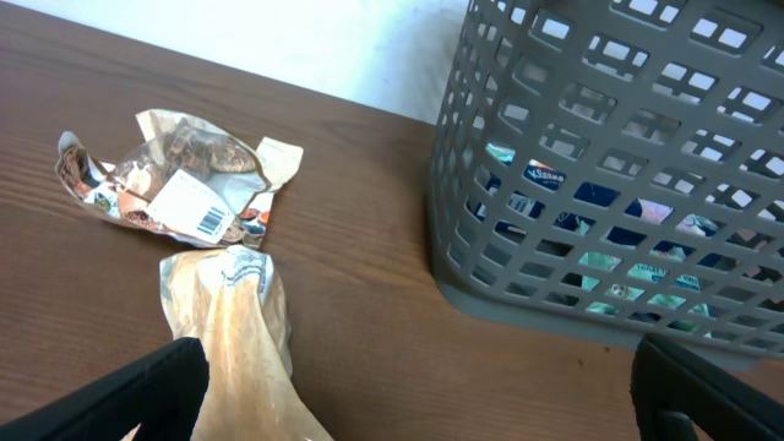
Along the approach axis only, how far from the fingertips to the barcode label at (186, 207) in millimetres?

177 millimeters

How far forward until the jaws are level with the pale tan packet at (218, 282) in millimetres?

111 millimeters

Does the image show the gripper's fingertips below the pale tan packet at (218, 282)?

Yes

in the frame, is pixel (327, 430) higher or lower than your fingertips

Lower

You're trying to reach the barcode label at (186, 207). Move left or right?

Left

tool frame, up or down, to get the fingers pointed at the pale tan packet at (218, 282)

Down

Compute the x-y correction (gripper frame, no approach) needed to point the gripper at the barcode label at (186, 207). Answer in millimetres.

142 millimeters left, 38 millimeters down

